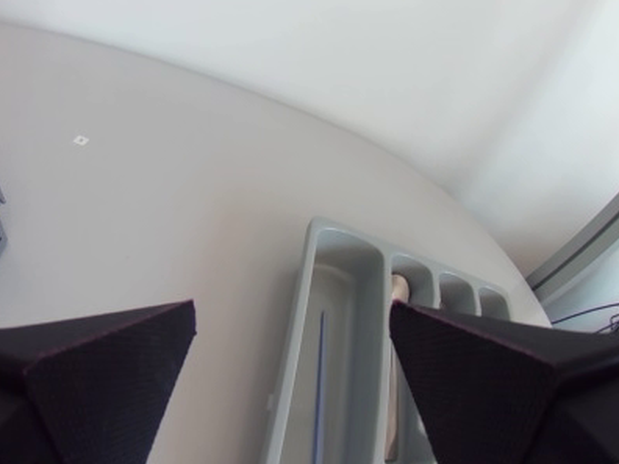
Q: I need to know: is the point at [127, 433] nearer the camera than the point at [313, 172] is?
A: Yes.
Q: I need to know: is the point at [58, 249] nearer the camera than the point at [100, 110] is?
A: Yes.
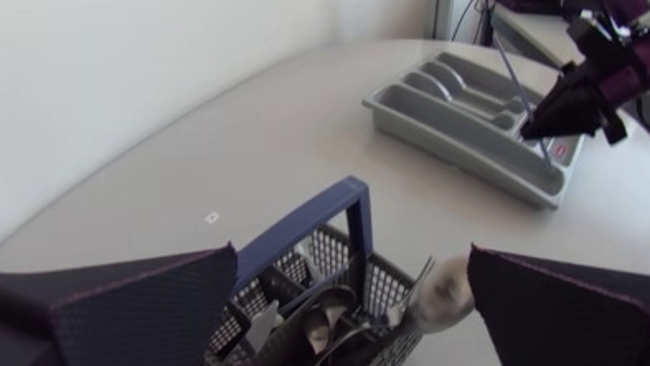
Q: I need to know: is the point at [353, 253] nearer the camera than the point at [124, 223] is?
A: Yes.
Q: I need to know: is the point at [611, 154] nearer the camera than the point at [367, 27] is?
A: Yes.
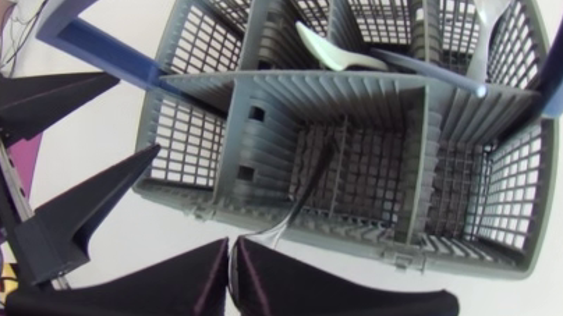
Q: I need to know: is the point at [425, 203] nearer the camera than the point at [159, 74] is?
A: Yes.
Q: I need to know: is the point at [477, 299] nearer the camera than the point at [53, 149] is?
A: Yes.
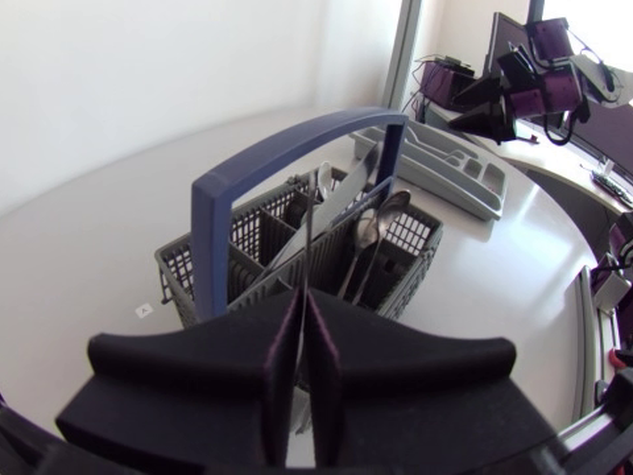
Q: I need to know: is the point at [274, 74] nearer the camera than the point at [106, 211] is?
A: No.
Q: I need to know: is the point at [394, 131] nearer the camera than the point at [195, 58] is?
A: Yes.
